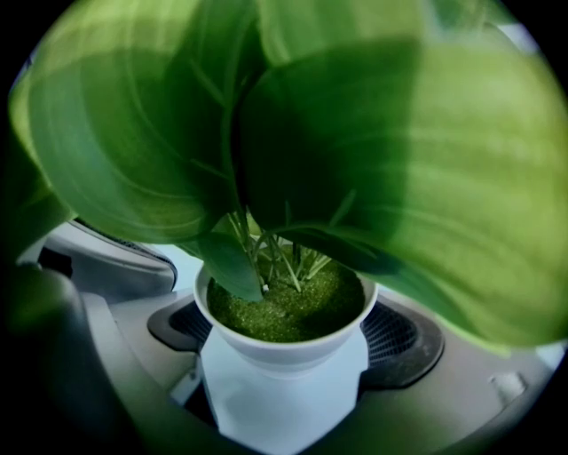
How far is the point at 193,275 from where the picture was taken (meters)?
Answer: about 0.212 m
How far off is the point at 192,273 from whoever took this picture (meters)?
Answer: about 0.221 m
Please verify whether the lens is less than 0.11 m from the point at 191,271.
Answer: no
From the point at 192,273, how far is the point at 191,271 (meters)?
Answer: about 0.009 m
